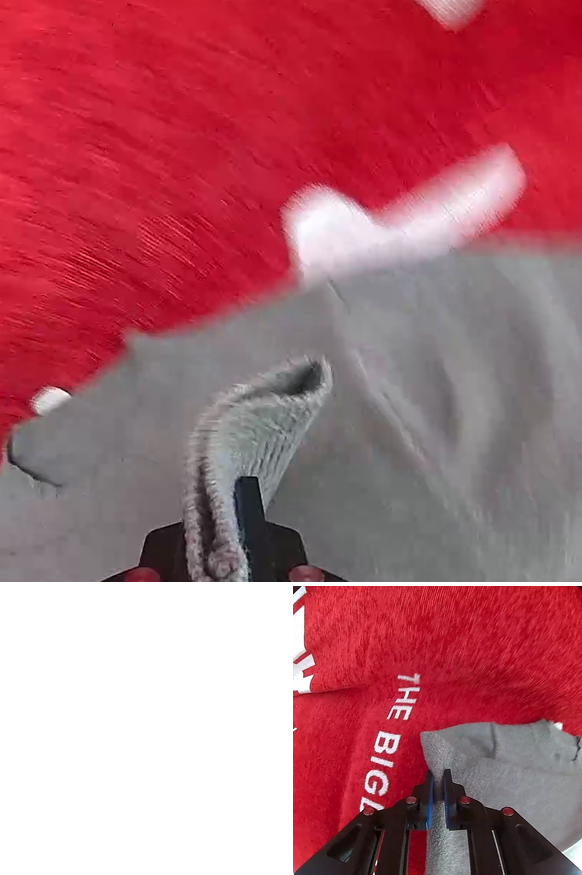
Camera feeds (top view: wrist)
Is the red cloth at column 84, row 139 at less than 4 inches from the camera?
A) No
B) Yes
A
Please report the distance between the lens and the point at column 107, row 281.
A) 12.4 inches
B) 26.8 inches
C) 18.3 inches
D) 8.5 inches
D
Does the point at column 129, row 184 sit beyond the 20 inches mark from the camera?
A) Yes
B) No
B
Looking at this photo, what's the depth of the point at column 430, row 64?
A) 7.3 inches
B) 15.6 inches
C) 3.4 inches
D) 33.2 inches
A
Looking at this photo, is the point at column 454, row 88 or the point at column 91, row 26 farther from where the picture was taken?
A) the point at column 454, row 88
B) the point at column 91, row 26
A
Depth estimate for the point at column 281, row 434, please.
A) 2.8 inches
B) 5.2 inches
B
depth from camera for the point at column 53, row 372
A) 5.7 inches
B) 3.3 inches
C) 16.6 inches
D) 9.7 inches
D
